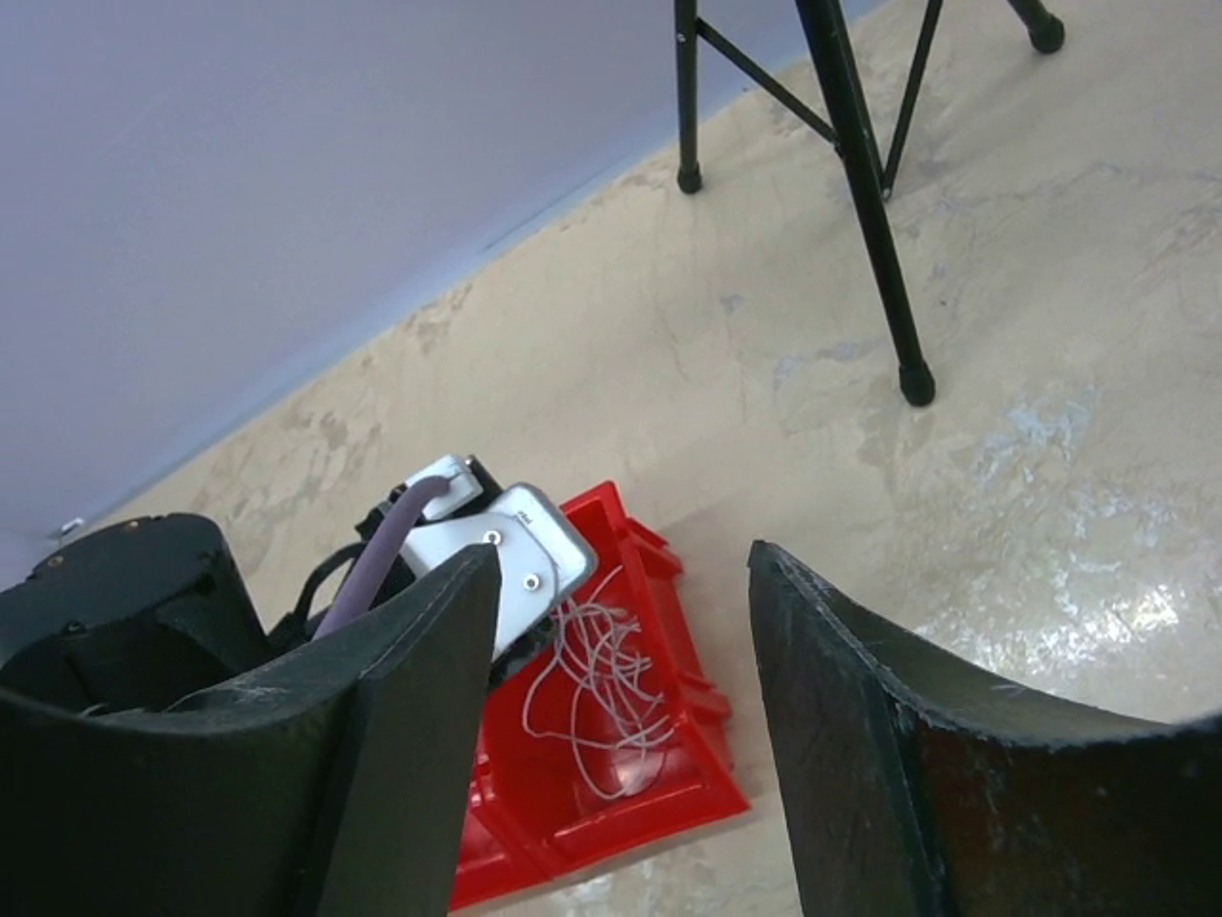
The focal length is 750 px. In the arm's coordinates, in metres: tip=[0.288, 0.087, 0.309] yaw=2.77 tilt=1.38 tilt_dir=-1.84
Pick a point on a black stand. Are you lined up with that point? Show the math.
Black stand: at (850, 132)
Going straight down, the gripper lands at: (903, 738)
Offset right in the image ≈ 0.047 m (measured parallel to the ground, though from here the point appears left of the landing spot)
Offset up in the image ≈ 0.238 m
Image right, in the arm's axes = (cos(yaw), sin(yaw)) = (cos(2.77), sin(2.77)) = (-0.932, 0.363)
Image up, in the arm's axes = (-sin(yaw), cos(yaw)) = (-0.363, -0.932)
Move = offset right · image right + offset up · image up = 0.047 · (-0.932, 0.363) + 0.238 · (-0.363, -0.932) = (-0.130, -0.205) m
New position = tip + move = (0.288, 0.087) + (-0.130, -0.205) = (0.158, -0.118) m
Length of the move = √((-0.130)² + (-0.205)²) = 0.243 m
Lined up (within 0.02 m)? 0.243 ≥ 0.02, so no
